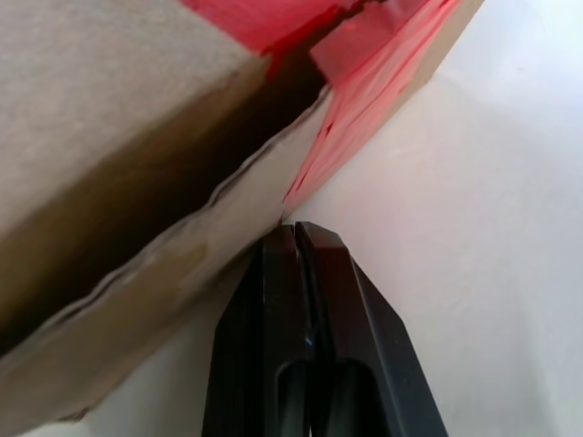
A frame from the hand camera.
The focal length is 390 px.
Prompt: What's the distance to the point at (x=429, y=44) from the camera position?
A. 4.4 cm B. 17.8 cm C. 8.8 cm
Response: C

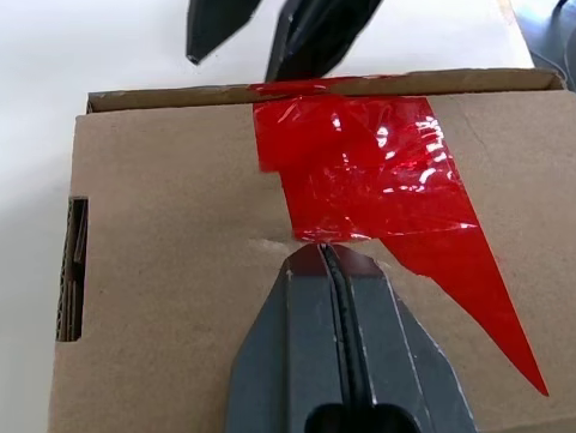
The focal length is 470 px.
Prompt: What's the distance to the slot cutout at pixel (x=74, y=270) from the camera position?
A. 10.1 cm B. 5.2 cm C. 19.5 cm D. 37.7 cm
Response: A

